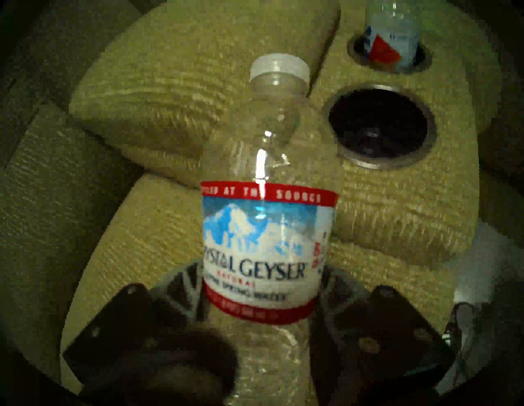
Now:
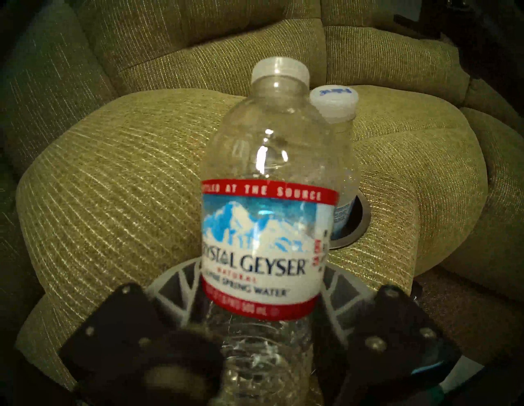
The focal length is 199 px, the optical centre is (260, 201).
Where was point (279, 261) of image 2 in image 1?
moved
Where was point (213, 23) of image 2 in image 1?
out of view
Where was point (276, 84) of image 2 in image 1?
moved
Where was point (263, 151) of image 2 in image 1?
moved
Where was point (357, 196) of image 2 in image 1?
[416, 43]
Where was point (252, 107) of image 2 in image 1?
moved
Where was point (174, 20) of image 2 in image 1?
out of view
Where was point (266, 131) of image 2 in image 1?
moved
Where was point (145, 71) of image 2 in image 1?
out of view
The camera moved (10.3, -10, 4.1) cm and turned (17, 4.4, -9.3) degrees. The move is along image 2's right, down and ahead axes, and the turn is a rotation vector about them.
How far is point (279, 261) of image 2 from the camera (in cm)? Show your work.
Same point in image 1: it moved, so can't triangulate
Depth by eye: about 7.1 cm
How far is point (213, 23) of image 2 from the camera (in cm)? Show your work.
Same point in image 1: out of view, so can't triangulate
Depth by eye: about 40.9 cm
